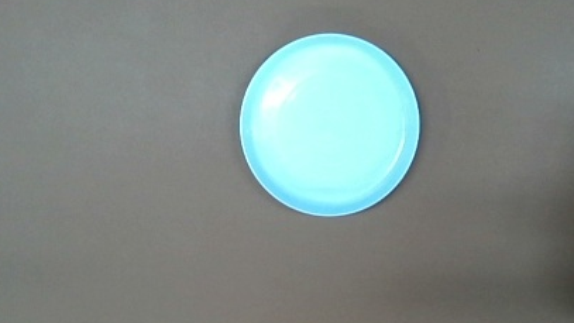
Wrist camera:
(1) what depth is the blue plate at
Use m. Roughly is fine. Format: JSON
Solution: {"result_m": 0.57}
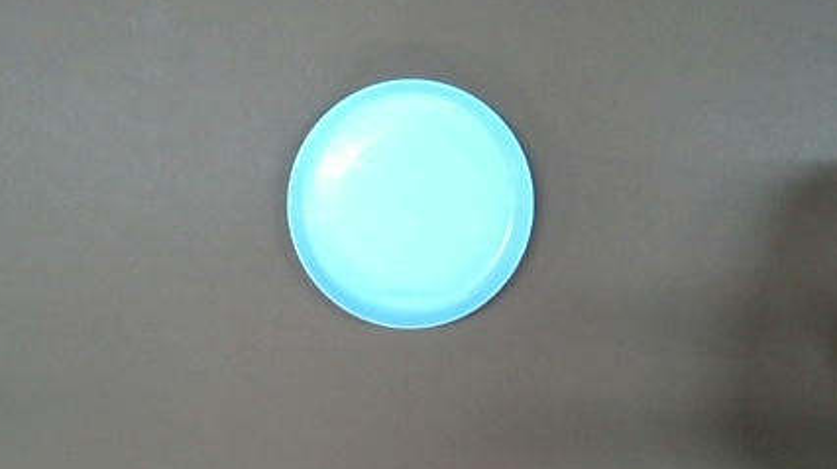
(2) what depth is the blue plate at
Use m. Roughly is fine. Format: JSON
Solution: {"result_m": 0.58}
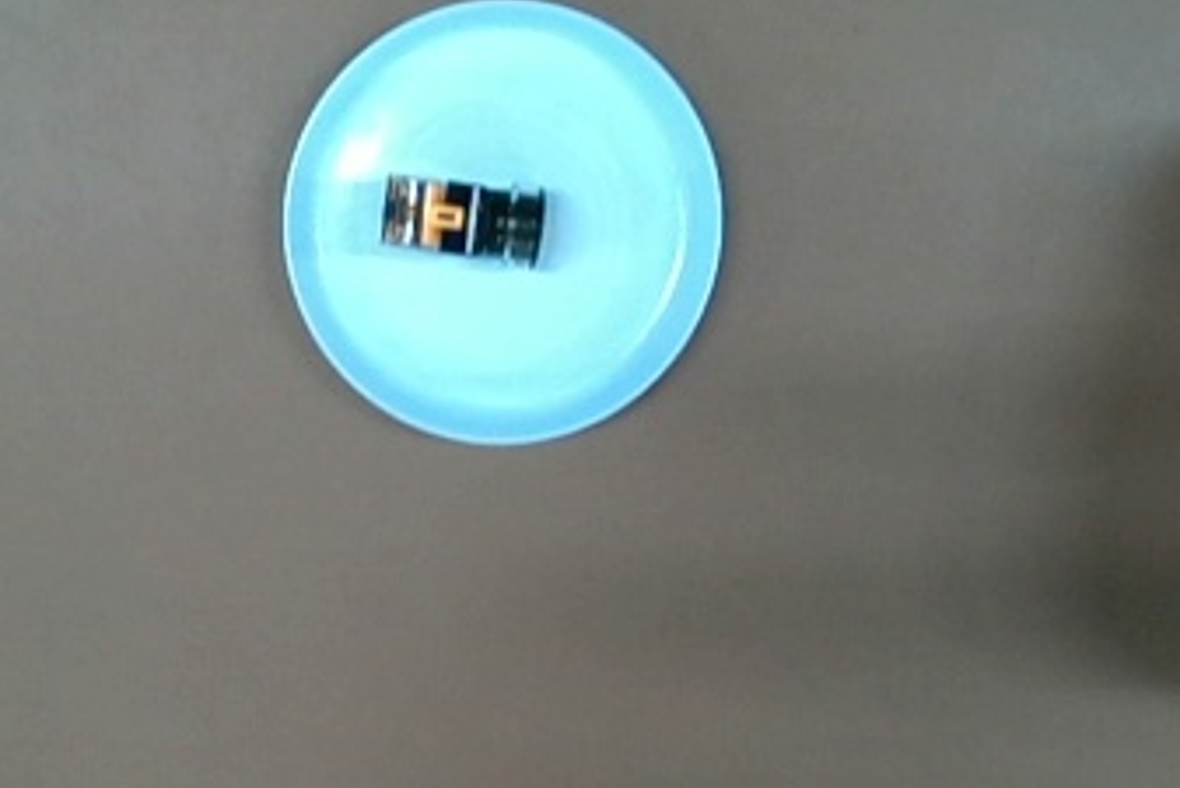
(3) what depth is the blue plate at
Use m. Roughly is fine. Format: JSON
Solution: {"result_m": 0.58}
